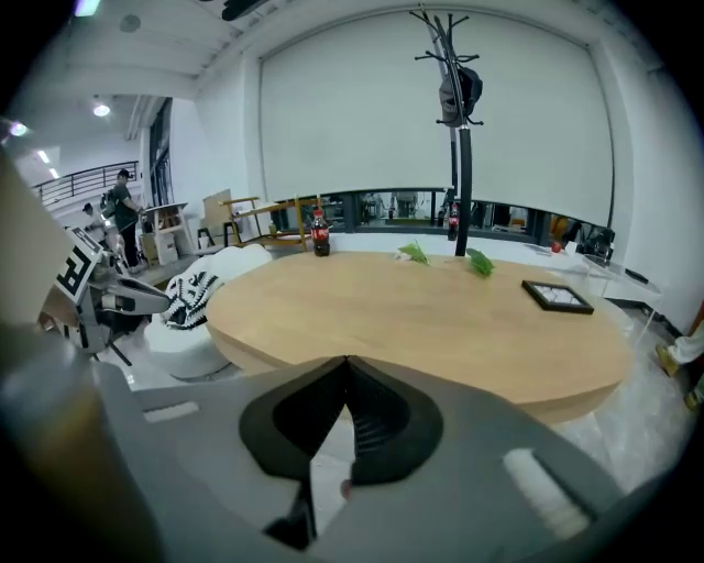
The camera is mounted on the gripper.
Which of the point at x=220, y=214 or the point at x=326, y=121 is the shorter distance from the camera?
Options: the point at x=220, y=214 | the point at x=326, y=121
the point at x=326, y=121
Estimate how far from the lens the point at x=251, y=161 is.
Options: 2.0 feet | 9.1 feet | 4.3 feet | 19.4 feet
4.3 feet
Quick one: the point at x=246, y=190 or the point at x=424, y=213, which is farther out from the camera?
Options: the point at x=246, y=190 | the point at x=424, y=213
the point at x=424, y=213
Give me the range from the camera to the point at x=254, y=134.
Options: 2.2 feet | 7.7 feet | 4.1 feet
4.1 feet
What is the depth value of the point at x=243, y=136?
Options: 3.8 feet | 7.5 feet
3.8 feet
Give me the direct distance from the point at x=220, y=214 to the point at x=246, y=190.
Options: 1.0 feet | 6.7 feet | 1.9 feet | 3.5 feet
1.9 feet
